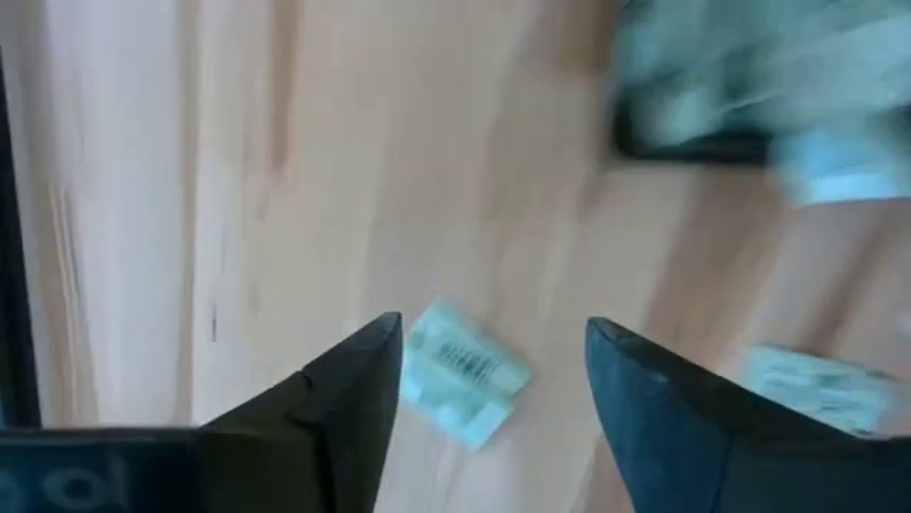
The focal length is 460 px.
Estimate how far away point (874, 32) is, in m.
0.134
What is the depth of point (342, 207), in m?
0.218
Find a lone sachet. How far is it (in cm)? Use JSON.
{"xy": [459, 374], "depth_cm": 22.9}
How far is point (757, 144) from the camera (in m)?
0.142
